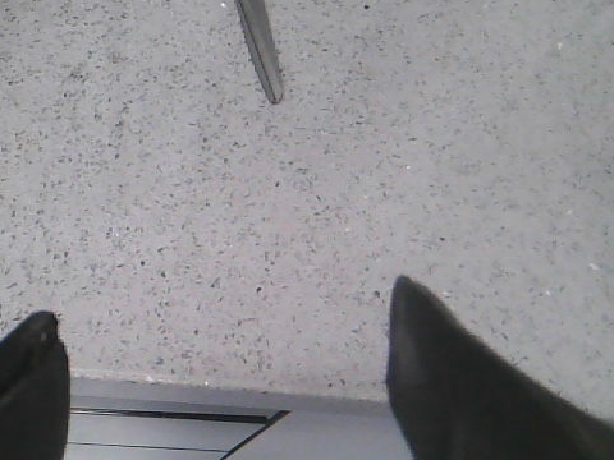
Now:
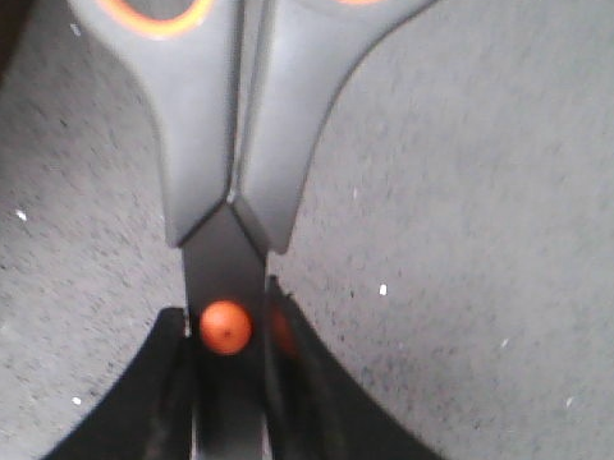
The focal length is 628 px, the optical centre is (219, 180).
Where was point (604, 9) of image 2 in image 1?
out of view
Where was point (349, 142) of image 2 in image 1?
out of view
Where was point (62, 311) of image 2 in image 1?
[26, 11]
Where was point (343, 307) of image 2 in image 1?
out of view
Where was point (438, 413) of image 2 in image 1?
[433, 63]
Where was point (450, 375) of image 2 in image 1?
[437, 32]
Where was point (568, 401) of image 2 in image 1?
[556, 43]
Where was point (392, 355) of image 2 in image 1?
[376, 23]
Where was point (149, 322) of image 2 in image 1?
[122, 15]
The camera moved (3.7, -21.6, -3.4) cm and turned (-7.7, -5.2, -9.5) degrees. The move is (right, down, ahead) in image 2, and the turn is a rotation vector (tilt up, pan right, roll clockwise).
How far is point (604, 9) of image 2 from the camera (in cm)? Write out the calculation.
Match in image 1: out of view, so can't triangulate
Depth by eye: about 46.0 cm
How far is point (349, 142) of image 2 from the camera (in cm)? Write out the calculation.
Match in image 1: out of view, so can't triangulate
Depth by eye: about 40.7 cm
